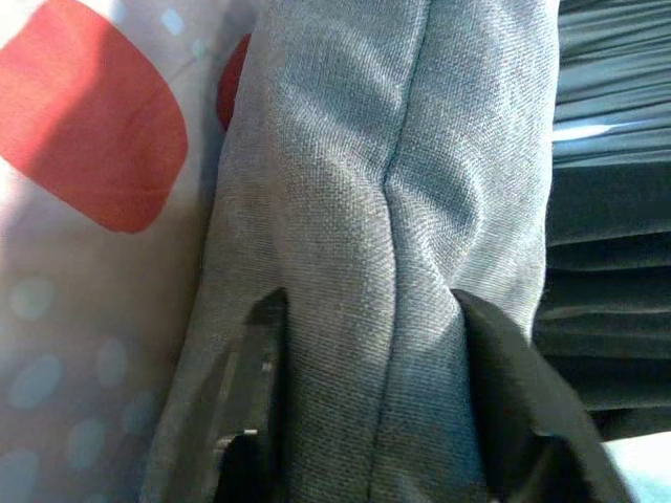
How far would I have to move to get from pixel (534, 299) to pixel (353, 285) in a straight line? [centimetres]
8.6 cm.
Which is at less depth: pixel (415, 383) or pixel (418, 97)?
Pixel (415, 383).
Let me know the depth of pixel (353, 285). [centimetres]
8.9 cm.
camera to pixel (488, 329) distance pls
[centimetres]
8.6 cm.
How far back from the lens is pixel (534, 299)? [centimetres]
14.5 cm.
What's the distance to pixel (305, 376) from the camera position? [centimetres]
8.4 cm.
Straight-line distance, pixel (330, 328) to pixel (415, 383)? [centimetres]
2.0 cm.
